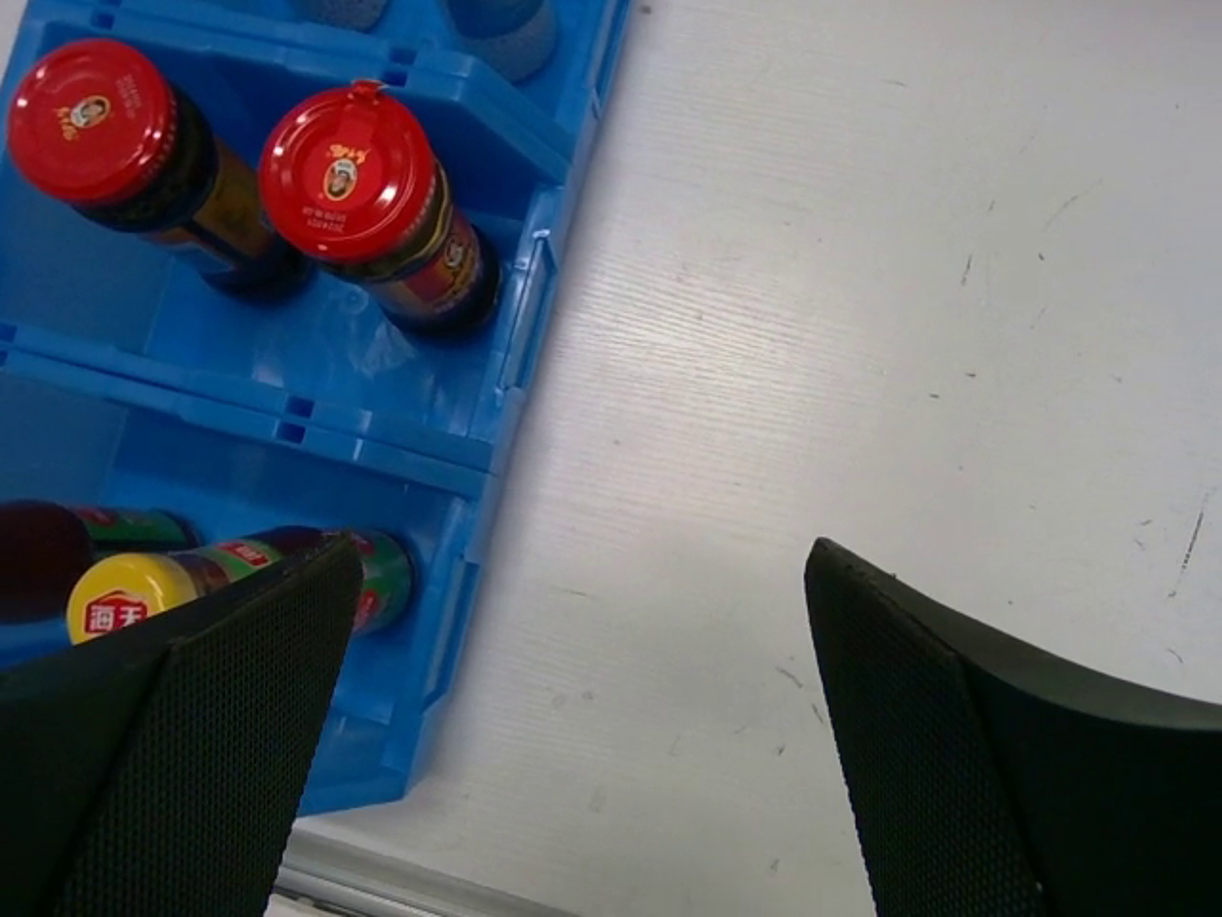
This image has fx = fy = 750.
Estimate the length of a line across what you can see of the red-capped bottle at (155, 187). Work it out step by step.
True size ≈ 5.7 cm
Opposite edges: (115, 230), (209, 130)
Size in the image = √((209 - 115)² + (230 - 130)²) = 137 px
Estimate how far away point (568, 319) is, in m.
0.41
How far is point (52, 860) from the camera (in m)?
0.07
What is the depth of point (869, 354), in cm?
38.9
